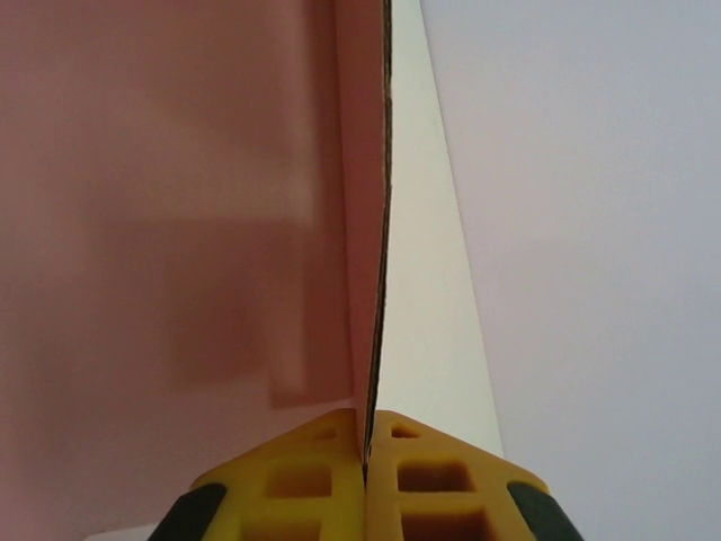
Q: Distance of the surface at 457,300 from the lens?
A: 40.1 centimeters.
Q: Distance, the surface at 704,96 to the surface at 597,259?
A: 14.5 centimeters.
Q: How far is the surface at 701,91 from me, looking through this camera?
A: 32.2 centimeters.
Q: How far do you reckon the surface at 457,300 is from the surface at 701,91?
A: 24.1 centimeters.
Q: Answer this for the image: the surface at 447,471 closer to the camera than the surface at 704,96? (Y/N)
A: Y.
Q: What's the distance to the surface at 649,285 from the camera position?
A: 37.9 centimeters.
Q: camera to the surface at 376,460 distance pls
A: 7.1 centimeters.
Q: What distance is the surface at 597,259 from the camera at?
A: 39.3 centimeters.
